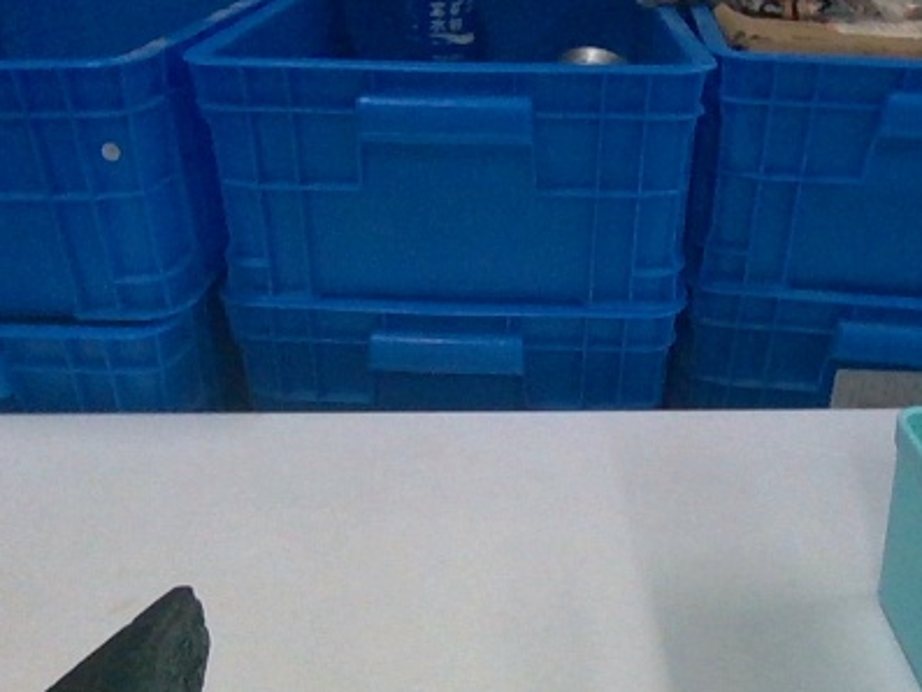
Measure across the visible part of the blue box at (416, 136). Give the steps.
Physical size ≈ 28.9 cm
Edge pixels: (214, 135), (690, 139)
Size in pixels = sqrt((690 - 214)^2 + (139 - 135)^2) = 476 px
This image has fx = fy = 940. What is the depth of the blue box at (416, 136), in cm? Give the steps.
Depth = focal length * physical size / size in pixels = 940 * 28.9 / 476 = 57.1 cm
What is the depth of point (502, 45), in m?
0.924
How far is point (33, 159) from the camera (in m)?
0.538
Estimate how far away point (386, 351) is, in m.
0.630
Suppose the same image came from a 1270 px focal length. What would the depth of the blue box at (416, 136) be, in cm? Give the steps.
Depth = focal length * physical size / size in pixels = 1270 * 28.9 / 476 = 77.1 cm
